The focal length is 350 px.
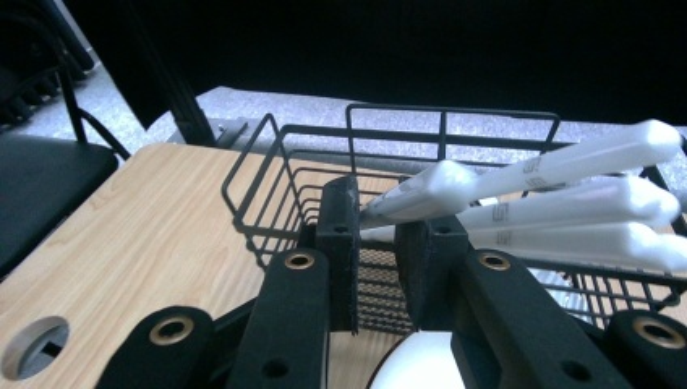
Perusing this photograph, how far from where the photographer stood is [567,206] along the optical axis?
61mm

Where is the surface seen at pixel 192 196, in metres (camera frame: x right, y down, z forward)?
(-0.163, 0.002, 0.376)

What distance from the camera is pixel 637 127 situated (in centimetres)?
7.1

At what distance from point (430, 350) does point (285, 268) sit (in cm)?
11.2

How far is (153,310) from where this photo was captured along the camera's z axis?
291 mm

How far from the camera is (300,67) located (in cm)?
126.2

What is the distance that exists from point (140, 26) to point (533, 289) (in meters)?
1.332

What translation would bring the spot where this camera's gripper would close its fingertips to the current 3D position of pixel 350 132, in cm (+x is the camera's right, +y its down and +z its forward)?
(-0.5, -4.6, 10.0)

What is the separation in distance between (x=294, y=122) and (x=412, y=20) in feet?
2.134

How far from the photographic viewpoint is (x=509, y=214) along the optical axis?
0.074 meters

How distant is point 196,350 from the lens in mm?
52

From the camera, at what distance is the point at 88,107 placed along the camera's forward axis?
5.836ft

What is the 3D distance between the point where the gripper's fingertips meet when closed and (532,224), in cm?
5.2

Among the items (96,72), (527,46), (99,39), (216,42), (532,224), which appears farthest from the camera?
(96,72)

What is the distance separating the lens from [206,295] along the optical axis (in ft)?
0.968

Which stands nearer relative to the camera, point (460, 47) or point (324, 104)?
point (460, 47)

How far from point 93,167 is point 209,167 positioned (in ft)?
1.652

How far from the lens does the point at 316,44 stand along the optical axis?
3.847 feet

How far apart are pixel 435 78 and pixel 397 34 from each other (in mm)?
182

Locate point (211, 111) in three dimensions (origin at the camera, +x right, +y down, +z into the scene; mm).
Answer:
(-605, -385, 1605)

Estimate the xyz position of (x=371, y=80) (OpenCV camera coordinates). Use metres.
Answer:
(0.096, -0.394, 1.204)

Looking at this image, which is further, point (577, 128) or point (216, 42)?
point (216, 42)

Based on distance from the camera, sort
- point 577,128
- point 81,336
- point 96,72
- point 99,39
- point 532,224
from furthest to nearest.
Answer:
point 96,72, point 577,128, point 99,39, point 81,336, point 532,224

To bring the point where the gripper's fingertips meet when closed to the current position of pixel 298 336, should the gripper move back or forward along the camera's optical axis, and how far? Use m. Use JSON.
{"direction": "back", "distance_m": 0.060}

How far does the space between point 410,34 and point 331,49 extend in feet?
0.884

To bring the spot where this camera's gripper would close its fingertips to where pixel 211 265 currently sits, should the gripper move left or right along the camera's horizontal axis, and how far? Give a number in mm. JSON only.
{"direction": "left", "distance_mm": 128}

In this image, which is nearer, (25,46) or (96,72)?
(25,46)
